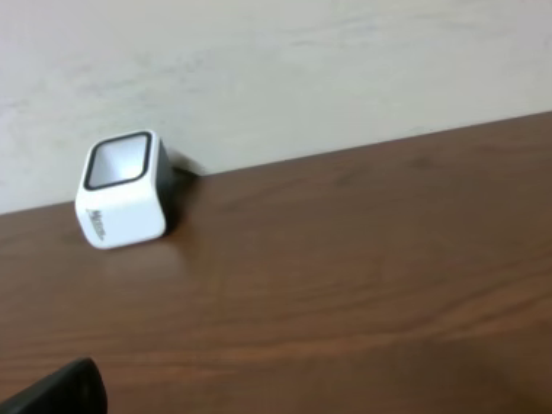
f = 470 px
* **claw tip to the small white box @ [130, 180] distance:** 44 cm
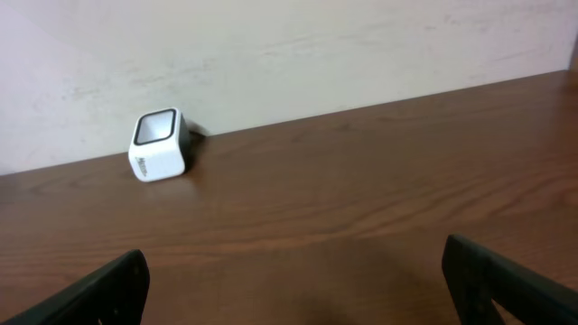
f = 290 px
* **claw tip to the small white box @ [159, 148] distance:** 43 cm
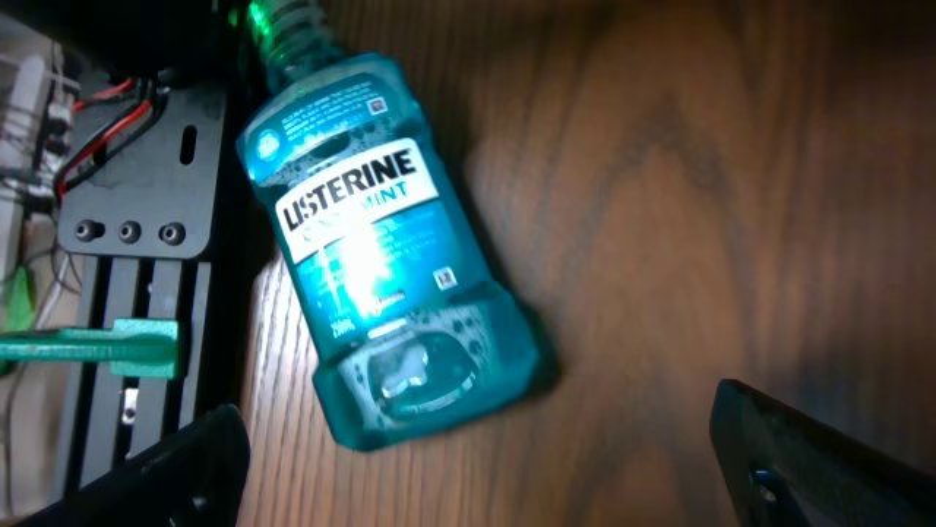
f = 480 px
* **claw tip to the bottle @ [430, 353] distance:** 6 cm
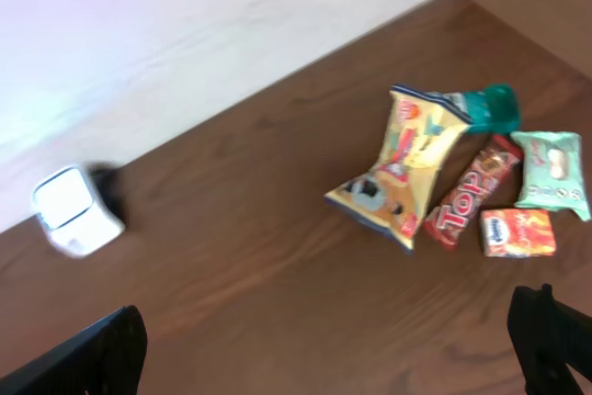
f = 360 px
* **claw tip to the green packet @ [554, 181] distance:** 45 cm
